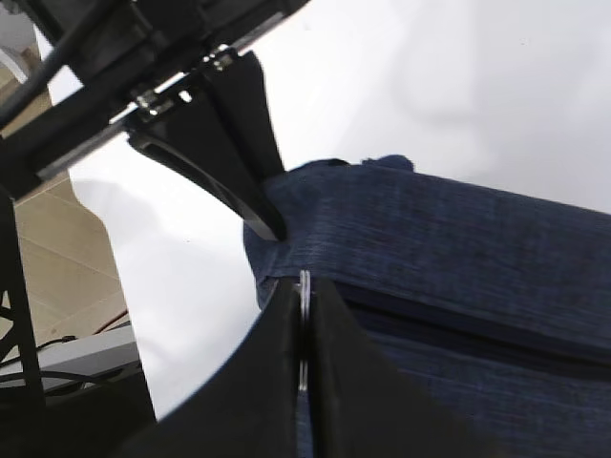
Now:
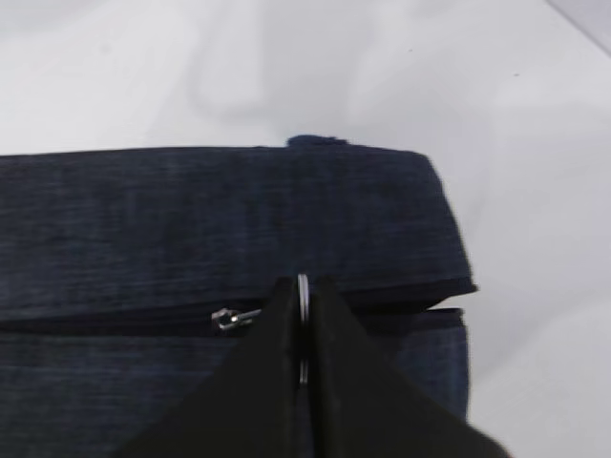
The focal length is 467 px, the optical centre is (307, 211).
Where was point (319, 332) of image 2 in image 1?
on the gripper
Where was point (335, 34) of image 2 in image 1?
[550, 53]
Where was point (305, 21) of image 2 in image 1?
[519, 35]
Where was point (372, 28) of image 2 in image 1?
[591, 51]
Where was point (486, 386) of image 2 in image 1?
out of view
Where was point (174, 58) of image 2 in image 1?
[383, 56]
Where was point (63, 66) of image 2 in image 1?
[276, 49]
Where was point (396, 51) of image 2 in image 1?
out of view
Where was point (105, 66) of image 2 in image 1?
[316, 55]
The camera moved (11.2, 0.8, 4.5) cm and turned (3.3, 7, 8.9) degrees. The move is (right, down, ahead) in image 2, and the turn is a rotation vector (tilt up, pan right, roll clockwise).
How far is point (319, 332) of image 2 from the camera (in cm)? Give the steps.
In image 1: it moves with the camera, so can't triangulate
Depth ≈ 9.1 cm
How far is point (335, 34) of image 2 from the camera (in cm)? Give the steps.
In image 1: (550, 53)
Lens distortion: small
Corrected for the turn = (550, 53) rotated by (-3.3, -7, -8.9) degrees = (455, 61)
Parallax in x = 455 − 335 = 120 px
Pixels from centre = 455 − 307 = 148 px
Depth = (focal length × move right − pixels from centre × move ahead) ÷ parallax = (467 × 11.2 − 148 × 4.5) ÷ 120 = (5230.4 − 666) ÷ 120 = 4564.4 ÷ 120 = 38.0 cm
